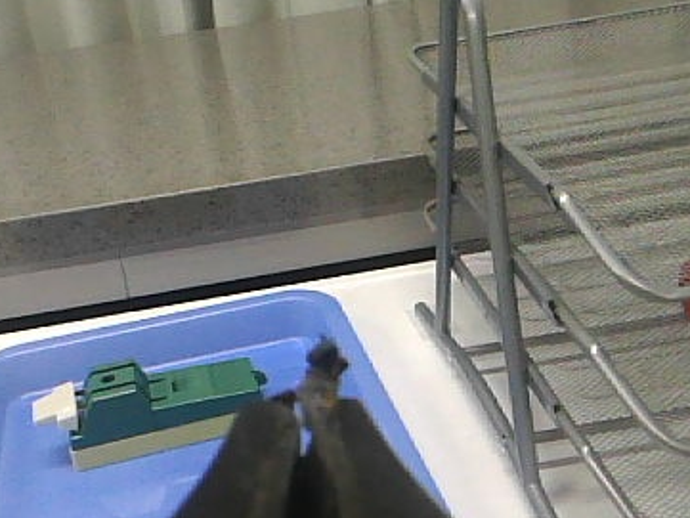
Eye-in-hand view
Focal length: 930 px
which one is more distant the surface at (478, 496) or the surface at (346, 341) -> the surface at (346, 341)
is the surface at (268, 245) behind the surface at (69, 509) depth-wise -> yes
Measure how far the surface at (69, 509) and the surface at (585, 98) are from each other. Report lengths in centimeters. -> 41.5 centimetres
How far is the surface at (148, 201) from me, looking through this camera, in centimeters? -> 72.9 centimetres
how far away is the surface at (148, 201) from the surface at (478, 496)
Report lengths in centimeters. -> 35.2 centimetres
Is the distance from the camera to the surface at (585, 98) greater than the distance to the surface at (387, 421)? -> yes
